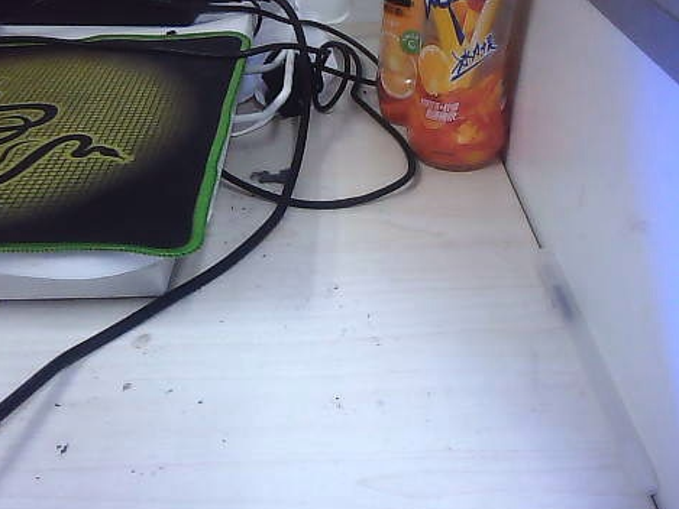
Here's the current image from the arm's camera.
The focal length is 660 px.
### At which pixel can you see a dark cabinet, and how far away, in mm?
not in this picture

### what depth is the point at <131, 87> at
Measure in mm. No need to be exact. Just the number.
391

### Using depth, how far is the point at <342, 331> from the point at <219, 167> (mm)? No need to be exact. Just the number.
100

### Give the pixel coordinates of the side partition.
<652, 219>

